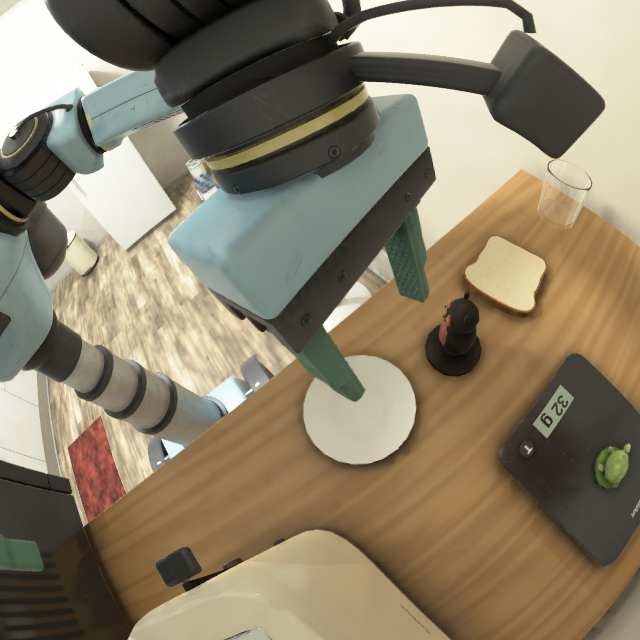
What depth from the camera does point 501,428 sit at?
0.939ft

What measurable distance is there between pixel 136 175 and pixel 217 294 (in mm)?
2400

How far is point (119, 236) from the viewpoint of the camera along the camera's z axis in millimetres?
2038

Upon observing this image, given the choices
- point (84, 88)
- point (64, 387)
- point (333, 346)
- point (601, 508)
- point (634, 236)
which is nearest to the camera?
point (333, 346)

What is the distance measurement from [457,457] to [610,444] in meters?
0.190

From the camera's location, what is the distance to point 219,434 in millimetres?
359

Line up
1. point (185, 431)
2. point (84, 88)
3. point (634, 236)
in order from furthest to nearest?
1. point (84, 88)
2. point (185, 431)
3. point (634, 236)

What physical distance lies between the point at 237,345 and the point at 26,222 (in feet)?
4.003

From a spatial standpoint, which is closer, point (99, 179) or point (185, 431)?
point (185, 431)

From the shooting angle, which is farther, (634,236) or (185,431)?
(185,431)

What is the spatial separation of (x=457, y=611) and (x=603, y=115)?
0.722 meters

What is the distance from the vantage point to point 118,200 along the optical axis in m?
1.861

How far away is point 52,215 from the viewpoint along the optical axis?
403 millimetres

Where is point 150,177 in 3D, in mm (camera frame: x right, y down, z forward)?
(-1266, -1064, 1921)

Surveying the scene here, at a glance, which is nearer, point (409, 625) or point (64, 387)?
point (409, 625)

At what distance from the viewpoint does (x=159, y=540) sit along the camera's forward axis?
29.6 cm

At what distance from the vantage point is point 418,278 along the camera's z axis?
0.185m

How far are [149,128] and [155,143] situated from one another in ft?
0.535

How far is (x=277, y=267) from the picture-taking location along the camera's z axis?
0.282 feet

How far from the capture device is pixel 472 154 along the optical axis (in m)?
0.603

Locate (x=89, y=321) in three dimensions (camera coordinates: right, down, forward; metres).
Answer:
(-1.732, 0.011, 1.898)

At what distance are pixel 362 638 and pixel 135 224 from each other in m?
2.627

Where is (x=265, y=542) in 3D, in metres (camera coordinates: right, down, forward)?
(-0.060, 0.246, 0.280)
